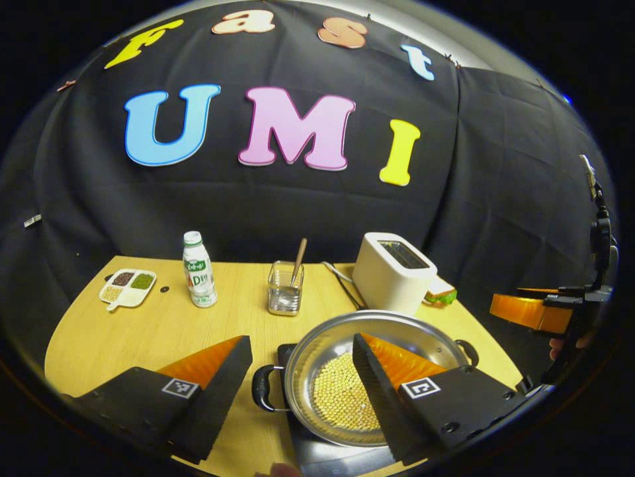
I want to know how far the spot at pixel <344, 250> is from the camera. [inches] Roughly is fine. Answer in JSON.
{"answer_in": 32}
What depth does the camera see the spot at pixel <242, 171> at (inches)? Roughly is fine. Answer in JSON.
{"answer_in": 24}
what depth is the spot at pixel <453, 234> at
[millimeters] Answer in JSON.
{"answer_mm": 815}
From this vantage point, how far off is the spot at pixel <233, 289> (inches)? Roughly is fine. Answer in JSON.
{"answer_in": 20}
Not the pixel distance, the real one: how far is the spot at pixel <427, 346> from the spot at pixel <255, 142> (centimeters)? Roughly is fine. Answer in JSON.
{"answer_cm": 71}
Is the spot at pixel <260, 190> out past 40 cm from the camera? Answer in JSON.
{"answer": true}
